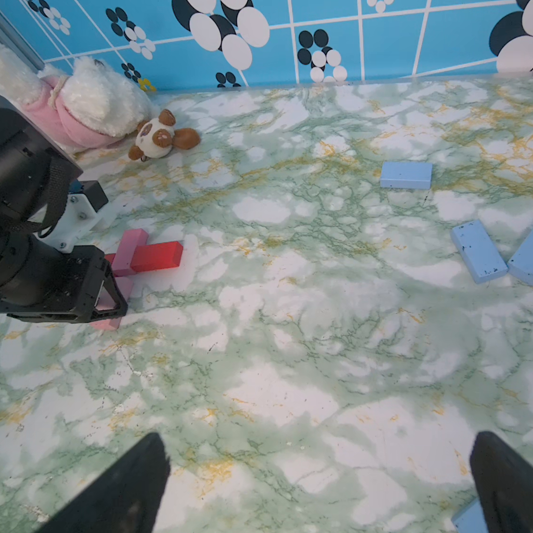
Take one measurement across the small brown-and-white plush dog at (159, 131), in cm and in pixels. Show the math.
Actual size ≈ 5.9 cm
Edge pixels: (155, 118), (166, 154)
Size in the image = sqrt((166 - 155)^2 + (154 - 118)^2) = 38 px
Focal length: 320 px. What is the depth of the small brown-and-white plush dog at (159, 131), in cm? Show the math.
Depth = focal length * actual size / size in the image = 320 * 5.9 / 38 = 49.7 cm
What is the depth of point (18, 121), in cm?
22.9
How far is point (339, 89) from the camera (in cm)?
51.6
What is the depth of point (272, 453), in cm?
28.4
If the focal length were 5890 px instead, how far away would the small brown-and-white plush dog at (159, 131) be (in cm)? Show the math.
Depth = focal length * actual size / size in the image = 5890 * 5.9 / 38 = 914.5 cm
